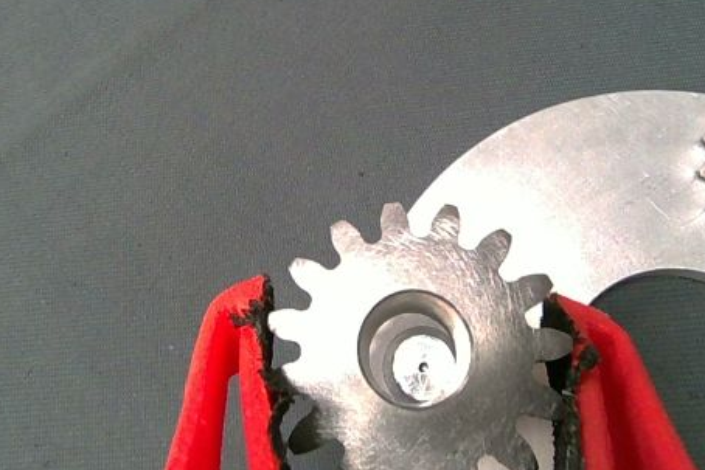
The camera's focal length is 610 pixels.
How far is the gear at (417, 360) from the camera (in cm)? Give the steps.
Real span: about 3.8 cm
Edges: (287, 381), (569, 337)
Span in pixels = sqrt((569 - 287)^2 + (381 - 337)^2) = 285 px
Depth = focal length * real span / span in pixels = 610 * 3.8 / 285 = 8.1 cm
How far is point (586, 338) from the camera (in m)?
0.081
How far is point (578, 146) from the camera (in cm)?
13.5
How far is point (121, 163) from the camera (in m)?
0.156
